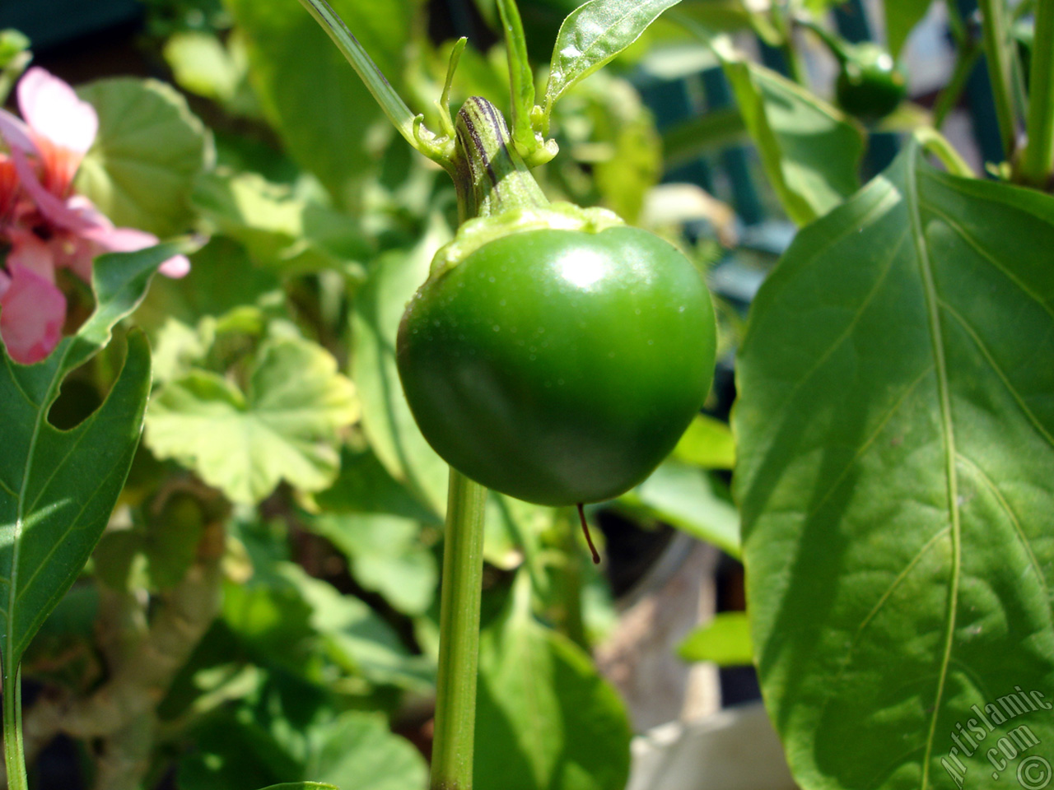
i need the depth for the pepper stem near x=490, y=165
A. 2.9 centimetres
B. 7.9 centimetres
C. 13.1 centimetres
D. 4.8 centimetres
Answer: C. 13.1 centimetres
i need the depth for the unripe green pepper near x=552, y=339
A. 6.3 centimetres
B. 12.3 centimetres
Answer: B. 12.3 centimetres
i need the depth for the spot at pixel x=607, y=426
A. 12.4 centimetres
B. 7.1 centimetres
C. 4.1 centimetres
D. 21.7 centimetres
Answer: A. 12.4 centimetres
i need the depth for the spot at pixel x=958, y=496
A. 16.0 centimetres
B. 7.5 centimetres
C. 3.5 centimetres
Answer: A. 16.0 centimetres
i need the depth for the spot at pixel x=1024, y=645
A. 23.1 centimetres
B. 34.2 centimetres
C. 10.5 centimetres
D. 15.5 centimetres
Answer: D. 15.5 centimetres
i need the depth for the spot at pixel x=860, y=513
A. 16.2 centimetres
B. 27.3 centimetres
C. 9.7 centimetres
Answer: A. 16.2 centimetres
